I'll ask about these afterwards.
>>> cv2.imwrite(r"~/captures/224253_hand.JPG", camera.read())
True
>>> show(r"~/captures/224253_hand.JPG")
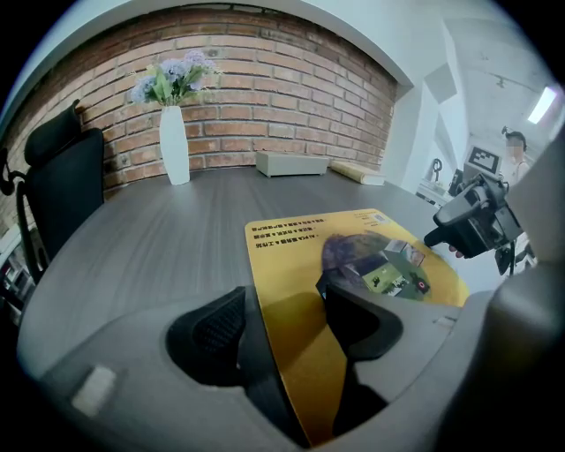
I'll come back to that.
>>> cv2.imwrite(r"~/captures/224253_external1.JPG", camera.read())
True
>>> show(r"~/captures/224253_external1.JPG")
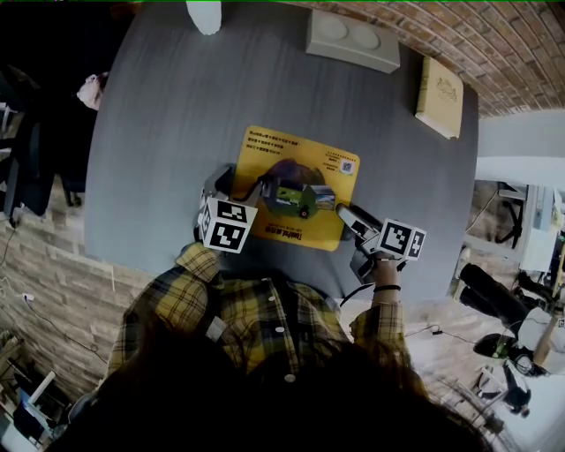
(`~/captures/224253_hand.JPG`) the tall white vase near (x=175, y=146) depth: 26 cm
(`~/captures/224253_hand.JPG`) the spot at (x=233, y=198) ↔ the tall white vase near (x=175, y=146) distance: 23 cm
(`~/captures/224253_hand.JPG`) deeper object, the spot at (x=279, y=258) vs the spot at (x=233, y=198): the spot at (x=233, y=198)
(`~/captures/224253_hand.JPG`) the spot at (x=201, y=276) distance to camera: 11 cm
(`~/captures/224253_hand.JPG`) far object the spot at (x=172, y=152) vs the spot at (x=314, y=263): the spot at (x=172, y=152)
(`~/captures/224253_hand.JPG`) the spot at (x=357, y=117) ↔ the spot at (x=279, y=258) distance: 83 cm
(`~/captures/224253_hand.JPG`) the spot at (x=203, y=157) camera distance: 43 cm
